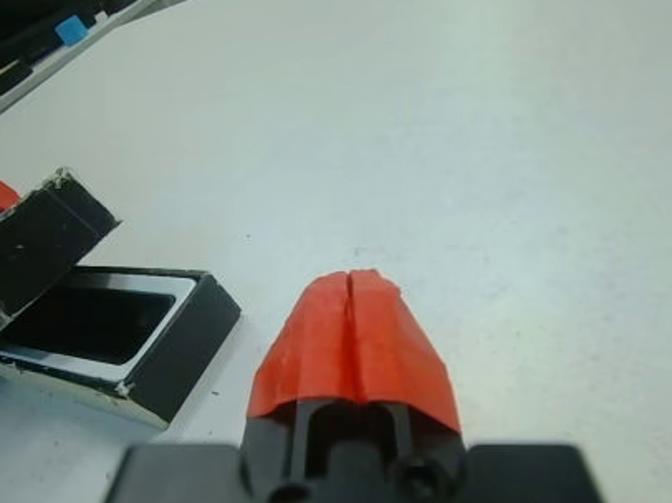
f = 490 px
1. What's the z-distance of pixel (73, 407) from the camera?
0.175 m
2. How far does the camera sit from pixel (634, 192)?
0.144 m
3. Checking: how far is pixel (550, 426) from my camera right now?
0.100 m
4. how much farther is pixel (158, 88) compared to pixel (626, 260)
0.344 m
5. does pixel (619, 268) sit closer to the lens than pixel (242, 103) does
yep
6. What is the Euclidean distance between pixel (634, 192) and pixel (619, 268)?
0.031 m
